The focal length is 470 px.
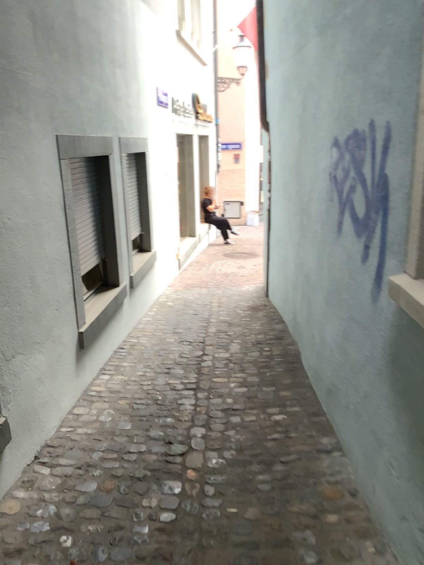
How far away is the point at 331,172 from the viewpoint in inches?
113

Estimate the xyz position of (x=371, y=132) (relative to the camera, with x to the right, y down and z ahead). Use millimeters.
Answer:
(729, -657, 2137)

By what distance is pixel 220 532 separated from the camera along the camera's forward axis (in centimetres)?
210

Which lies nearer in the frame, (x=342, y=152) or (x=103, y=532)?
(x=103, y=532)

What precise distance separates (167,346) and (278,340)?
104cm

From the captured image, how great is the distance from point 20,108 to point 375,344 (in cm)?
213

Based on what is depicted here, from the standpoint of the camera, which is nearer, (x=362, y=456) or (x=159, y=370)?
(x=362, y=456)

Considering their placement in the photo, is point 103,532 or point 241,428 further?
point 241,428

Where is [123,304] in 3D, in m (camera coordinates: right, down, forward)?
(-0.83, 0.27, 4.43)

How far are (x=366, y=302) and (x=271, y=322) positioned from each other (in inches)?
106

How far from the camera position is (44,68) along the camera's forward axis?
2707 millimetres

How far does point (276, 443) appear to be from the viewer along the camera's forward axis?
8.93ft

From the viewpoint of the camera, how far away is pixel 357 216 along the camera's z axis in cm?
240

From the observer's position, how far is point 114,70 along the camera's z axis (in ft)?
13.6

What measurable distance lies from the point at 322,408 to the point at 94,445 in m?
1.45

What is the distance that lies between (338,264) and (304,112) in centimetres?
141

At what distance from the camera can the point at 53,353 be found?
9.25 feet

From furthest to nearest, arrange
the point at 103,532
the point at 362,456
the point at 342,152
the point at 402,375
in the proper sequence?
the point at 342,152 → the point at 362,456 → the point at 103,532 → the point at 402,375

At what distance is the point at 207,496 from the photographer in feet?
7.60

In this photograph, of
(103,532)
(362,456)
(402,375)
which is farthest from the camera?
(362,456)

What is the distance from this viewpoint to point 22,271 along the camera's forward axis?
245 centimetres

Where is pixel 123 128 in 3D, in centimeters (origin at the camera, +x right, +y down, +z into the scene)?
(-82, -139, 439)

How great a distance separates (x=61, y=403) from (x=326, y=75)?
2.62 m
